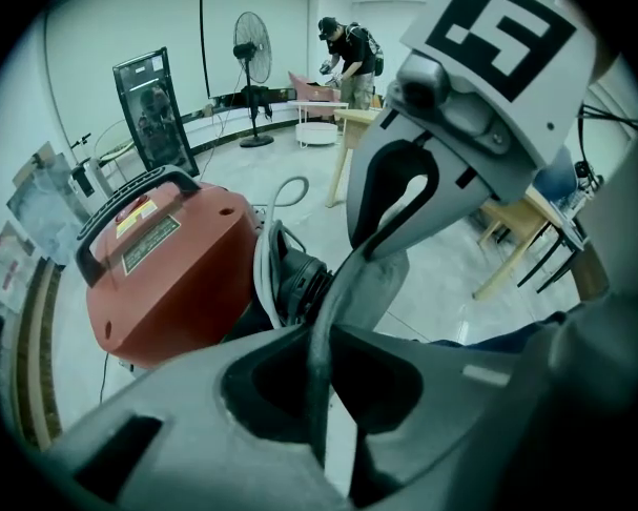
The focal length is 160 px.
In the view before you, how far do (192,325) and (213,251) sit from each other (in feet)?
0.177

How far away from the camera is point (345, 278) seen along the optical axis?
116 millimetres

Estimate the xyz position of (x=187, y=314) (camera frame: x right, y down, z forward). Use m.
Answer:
(-0.085, 0.040, 0.083)

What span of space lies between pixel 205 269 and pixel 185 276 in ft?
0.044

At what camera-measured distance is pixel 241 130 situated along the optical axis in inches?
66.68

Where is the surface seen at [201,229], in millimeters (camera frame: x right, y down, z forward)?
(-89, -19, 103)

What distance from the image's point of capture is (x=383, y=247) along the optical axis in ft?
0.391

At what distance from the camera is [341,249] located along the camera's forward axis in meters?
0.687

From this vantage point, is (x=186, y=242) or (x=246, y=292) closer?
(x=186, y=242)

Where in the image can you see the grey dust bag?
[375, 285]

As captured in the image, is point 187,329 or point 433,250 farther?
point 433,250

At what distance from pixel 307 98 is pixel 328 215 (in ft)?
7.122

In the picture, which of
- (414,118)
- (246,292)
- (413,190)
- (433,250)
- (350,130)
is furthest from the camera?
(413,190)

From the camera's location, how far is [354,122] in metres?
0.455

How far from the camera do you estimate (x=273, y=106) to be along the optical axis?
5.817 ft

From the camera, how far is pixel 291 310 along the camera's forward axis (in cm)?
12.9

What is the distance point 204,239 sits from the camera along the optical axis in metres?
0.097

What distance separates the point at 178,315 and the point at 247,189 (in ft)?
3.430
